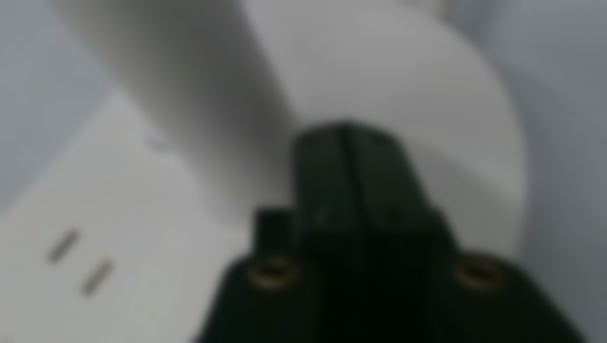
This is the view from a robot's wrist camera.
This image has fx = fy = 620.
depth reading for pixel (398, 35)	13.6 centimeters
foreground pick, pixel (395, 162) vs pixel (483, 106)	pixel (395, 162)
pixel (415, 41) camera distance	13.4 centimeters
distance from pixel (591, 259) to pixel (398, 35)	6.2 centimeters
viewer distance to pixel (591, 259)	13.2 centimeters
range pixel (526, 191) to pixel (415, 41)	4.1 centimeters
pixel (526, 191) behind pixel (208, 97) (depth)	2.1 centimeters
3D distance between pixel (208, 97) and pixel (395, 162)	2.9 centimeters
